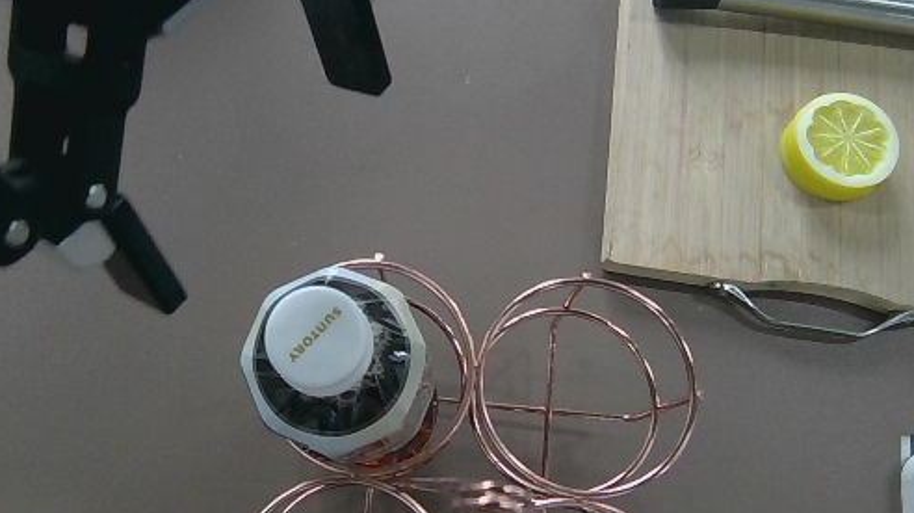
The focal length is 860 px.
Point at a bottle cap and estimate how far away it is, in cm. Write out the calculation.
Pixel: (316, 331)
Opposite edges: (318, 287), (318, 396)
Apparent size = 396 - 287 = 109 px
Physical size ≈ 3.6 cm
Distance = focal length × physical size / apparent size = 860 × 3.6 / 109 = 28.4 cm
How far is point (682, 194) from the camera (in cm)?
49.4
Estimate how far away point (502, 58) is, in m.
0.54
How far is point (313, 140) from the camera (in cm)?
51.6
